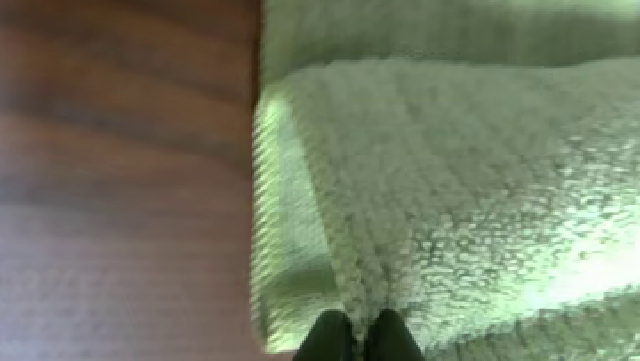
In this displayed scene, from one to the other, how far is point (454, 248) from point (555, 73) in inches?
2.97

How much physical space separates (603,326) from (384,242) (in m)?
0.108

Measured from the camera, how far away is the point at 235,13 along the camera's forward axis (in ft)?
0.452

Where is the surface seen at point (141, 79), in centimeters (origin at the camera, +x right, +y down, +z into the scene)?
(-4.1, -2.3, 13.3)

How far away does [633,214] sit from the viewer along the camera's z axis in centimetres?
14.6

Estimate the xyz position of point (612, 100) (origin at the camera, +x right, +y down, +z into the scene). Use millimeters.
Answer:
(84, -23, 160)

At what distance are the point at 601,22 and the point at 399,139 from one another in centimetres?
10.2

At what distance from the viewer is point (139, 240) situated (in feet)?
0.478

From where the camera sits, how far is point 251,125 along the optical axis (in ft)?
0.489

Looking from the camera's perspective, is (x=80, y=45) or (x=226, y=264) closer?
(x=80, y=45)

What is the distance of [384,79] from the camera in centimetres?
14.9

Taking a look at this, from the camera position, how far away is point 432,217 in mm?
119

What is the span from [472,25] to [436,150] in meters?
0.055

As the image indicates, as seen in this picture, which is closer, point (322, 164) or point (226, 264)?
point (322, 164)

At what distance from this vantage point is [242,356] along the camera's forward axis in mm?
171

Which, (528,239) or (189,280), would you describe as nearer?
(528,239)

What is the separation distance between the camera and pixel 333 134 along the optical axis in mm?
130

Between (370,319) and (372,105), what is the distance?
60 mm

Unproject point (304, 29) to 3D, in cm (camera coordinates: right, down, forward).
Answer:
(-0.4, -3.8, 14.4)

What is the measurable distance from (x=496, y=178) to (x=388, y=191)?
2.9 cm

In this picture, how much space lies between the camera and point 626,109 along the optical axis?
0.159 meters
